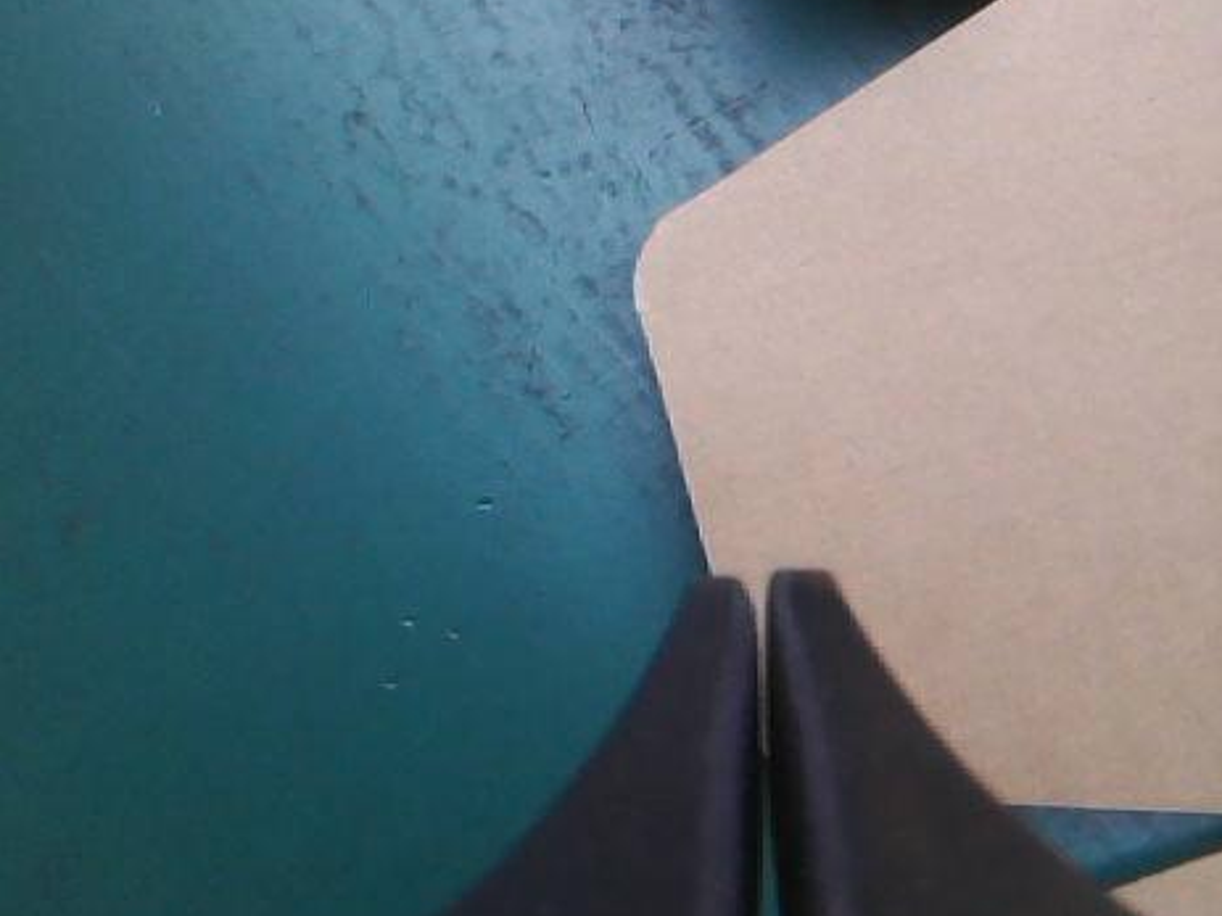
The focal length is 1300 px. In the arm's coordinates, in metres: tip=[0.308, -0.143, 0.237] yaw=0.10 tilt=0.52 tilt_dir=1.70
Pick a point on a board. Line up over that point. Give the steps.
Board: at (1181, 341)
Spot straight below the gripper: (769, 590)
Gap right in the picture ≈ 0.092 m
Gap up in the picture ≈ 0.051 m
Picture right, in the arm's axes = (cos(yaw), sin(yaw)) = (cos(0.10), sin(0.10)) = (0.995, 0.100)
Picture up, in the arm's axes = (-sin(yaw), cos(yaw)) = (-0.100, 0.995)
Move = gap right × picture right + gap up × picture up = 0.092 × (0.995, 0.100) + 0.051 × (-0.100, 0.995) = (0.086, 0.060) m
Target = tip + move = (0.308, -0.143) + (0.086, 0.060) = (0.394, -0.083) m
Distance to move = √(0.086² + 0.060²) = 0.105 m
Already lined up (within 0.02 m)? 0.105 ≥ 0.02, so no
